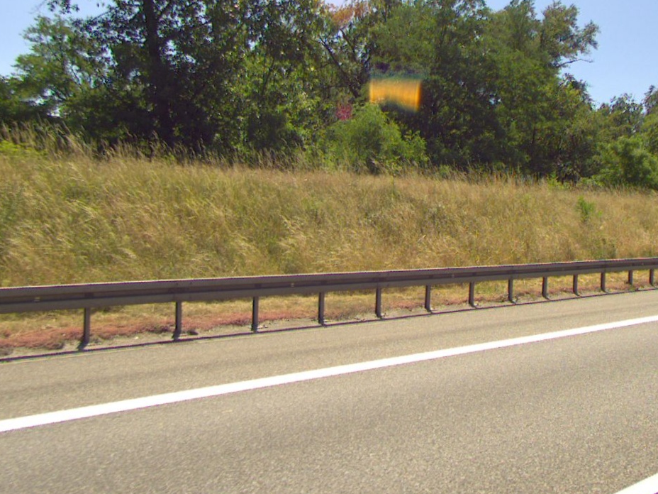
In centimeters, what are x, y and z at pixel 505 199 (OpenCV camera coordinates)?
(554, -143, 2192)

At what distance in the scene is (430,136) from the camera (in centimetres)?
3914

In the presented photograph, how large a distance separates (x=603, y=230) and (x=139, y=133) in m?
16.8

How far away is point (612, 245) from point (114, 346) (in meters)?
16.9

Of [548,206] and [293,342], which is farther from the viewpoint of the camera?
[548,206]

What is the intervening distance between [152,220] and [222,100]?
721 inches

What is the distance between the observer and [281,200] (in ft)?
54.6

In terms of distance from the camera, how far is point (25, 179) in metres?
13.2

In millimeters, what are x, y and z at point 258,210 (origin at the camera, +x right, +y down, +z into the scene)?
(-1608, -800, 16048)

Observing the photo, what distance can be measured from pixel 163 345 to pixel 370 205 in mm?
10027

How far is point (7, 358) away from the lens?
8362 mm

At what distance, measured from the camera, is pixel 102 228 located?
1288cm

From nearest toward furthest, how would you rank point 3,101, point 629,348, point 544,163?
point 629,348 → point 3,101 → point 544,163

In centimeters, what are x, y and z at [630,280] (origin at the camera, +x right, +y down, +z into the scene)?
(807, 84, 1869)

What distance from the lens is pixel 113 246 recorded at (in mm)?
12733

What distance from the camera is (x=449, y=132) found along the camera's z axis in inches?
1629

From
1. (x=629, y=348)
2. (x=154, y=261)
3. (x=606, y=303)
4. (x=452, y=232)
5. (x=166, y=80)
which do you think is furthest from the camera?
(x=166, y=80)

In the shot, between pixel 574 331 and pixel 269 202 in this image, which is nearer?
pixel 574 331

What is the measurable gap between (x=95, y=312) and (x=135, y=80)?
57.3 ft

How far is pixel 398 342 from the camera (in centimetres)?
943

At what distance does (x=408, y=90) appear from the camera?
40.8m

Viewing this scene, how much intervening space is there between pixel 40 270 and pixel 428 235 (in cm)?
987
